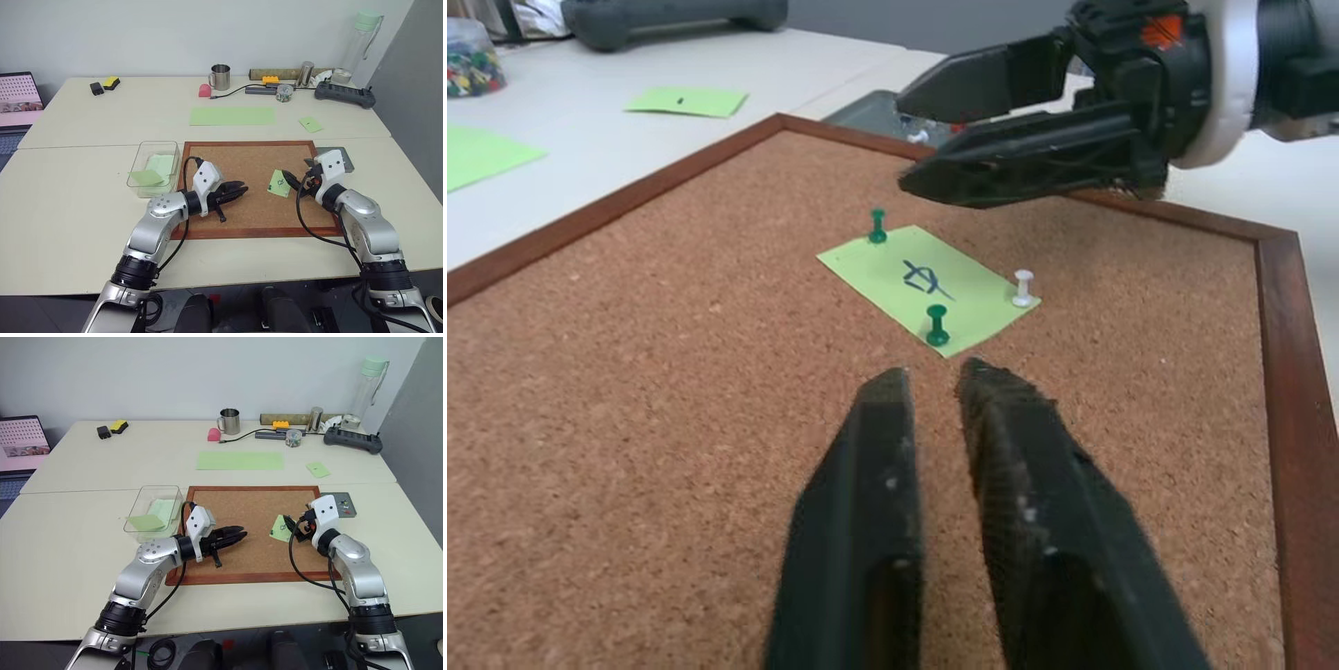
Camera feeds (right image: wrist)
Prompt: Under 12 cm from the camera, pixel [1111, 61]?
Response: No.

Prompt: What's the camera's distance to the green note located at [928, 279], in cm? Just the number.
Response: 21.4

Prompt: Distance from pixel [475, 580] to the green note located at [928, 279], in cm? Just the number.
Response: 16.1

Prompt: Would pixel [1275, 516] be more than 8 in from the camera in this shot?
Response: No.

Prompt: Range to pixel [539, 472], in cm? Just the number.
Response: 13.7

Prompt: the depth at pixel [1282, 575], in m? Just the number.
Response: 0.127

